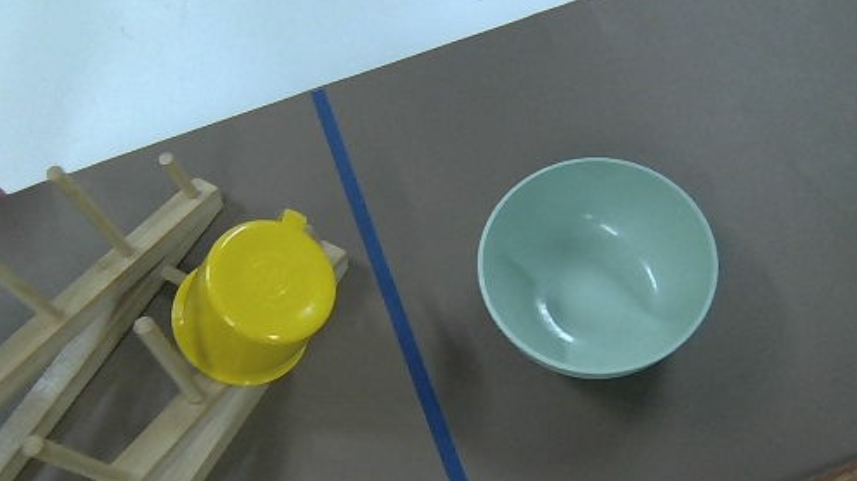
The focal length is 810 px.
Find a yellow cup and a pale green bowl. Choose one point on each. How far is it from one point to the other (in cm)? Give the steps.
Yellow cup: pixel (250, 307), depth ≈ 39.9 cm
Pale green bowl: pixel (596, 260), depth ≈ 51.3 cm
Gap across the image ≈ 18.9 cm
Depth gap = 51.3 − 39.9 = 11.4 cm
Straight-line distance = √(gap across the image² + depth gap²) = √(18.9² + 11.4²) = 22.1 cm
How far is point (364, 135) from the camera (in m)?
0.57
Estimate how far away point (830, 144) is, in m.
0.54
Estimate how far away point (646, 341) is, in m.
0.48
